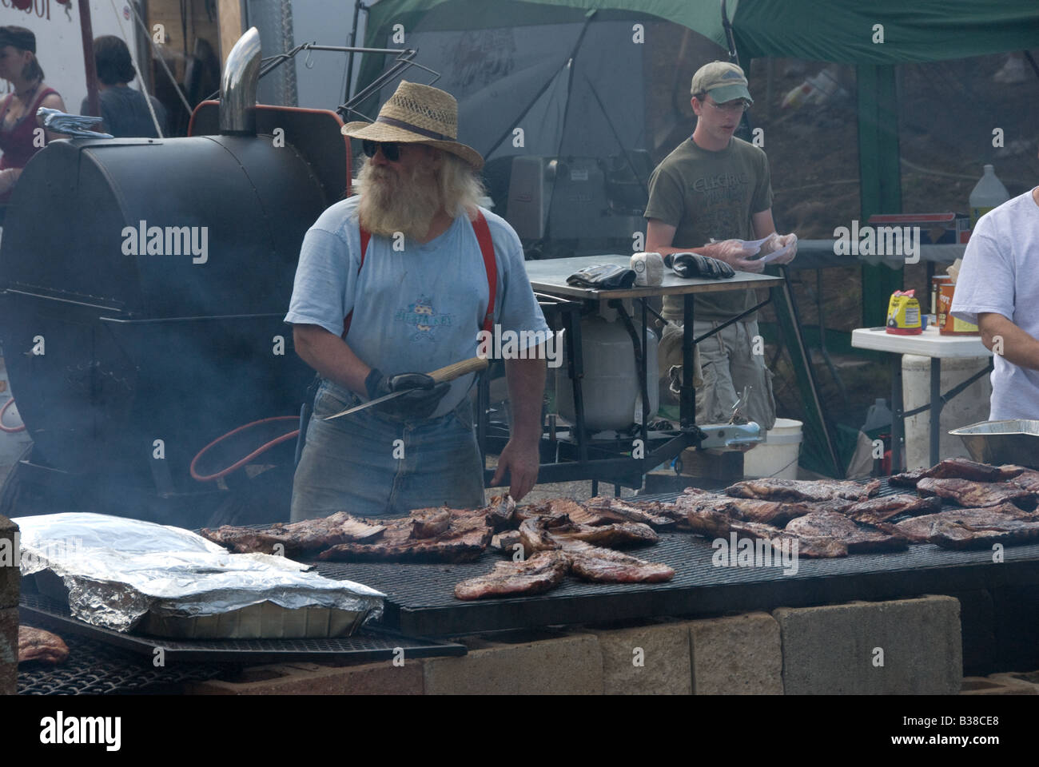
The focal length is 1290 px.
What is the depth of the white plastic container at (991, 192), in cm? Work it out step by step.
Endpoints: (970, 224), (1009, 193)
Real span ~ 28.9 cm
Span in pixels = sqrt((1009 - 970)**2 + (224 - 193)**2) = 50 px
Depth = focal length * real span / span in pixels = 1290 * 28.9 / 50 = 745.6 cm
